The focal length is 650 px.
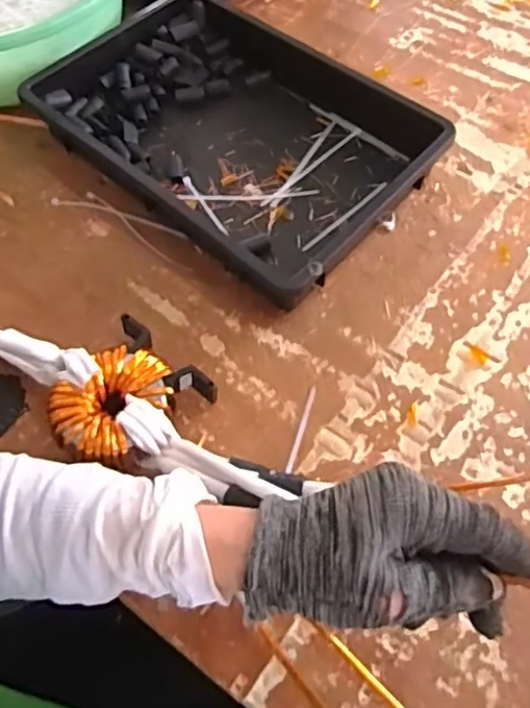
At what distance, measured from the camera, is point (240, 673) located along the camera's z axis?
0.45 metres

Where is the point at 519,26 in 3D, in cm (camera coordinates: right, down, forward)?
(31.3, -40.3, 73.4)

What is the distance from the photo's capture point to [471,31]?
74.0cm

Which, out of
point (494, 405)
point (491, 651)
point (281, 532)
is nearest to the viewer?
point (281, 532)

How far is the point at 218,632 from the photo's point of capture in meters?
0.46

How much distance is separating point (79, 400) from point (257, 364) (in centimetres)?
14.4

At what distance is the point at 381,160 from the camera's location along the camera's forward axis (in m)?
0.64

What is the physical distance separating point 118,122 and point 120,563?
465mm

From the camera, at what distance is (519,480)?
49.5 cm

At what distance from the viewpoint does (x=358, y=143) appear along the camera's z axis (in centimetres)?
64.8

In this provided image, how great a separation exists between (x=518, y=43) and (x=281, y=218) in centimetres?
39.2

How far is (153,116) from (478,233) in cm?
36.0

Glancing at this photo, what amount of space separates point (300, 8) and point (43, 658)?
0.74 meters

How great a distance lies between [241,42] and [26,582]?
57.3cm

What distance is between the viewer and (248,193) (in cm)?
62.4

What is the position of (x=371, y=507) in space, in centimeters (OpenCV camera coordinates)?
(5.0, 6.7, 31.4)

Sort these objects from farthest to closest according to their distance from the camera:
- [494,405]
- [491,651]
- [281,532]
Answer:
1. [494,405]
2. [491,651]
3. [281,532]

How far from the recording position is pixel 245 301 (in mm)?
577

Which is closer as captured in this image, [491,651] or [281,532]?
[281,532]

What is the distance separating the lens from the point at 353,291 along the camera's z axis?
574 mm

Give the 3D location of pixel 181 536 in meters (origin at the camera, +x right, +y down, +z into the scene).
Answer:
(-0.039, 0.085, 0.337)
